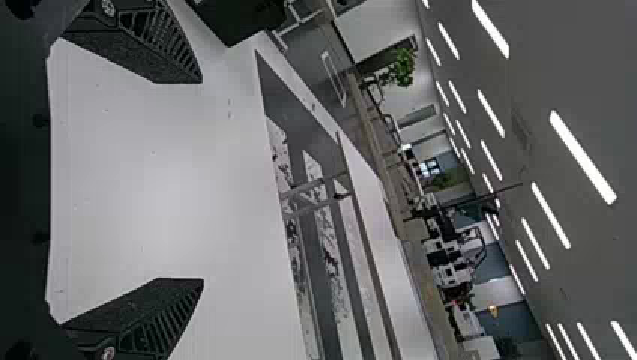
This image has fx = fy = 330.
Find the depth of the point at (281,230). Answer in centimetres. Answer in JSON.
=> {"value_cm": 63.2}
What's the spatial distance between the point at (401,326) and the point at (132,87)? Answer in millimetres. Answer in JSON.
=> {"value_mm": 1149}
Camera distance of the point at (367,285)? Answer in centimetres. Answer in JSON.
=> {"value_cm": 349.8}
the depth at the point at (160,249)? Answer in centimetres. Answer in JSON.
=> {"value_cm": 36.7}
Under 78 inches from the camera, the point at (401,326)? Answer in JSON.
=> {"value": true}
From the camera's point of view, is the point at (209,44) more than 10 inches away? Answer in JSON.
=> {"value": true}
